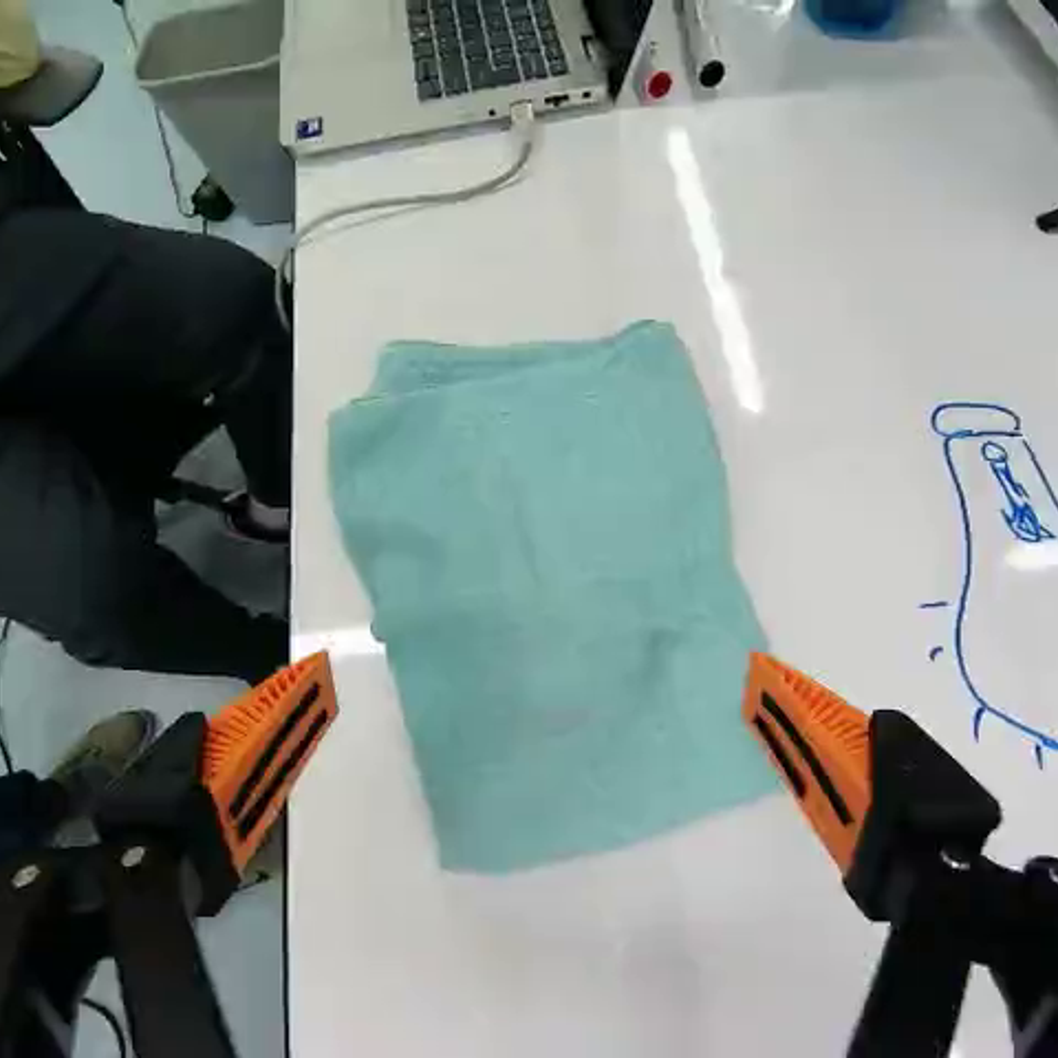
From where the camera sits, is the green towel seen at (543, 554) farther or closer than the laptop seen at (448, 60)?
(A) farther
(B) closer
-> B
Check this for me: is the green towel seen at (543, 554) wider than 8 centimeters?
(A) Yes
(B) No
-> A
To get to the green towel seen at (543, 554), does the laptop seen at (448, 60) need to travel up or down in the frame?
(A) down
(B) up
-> A
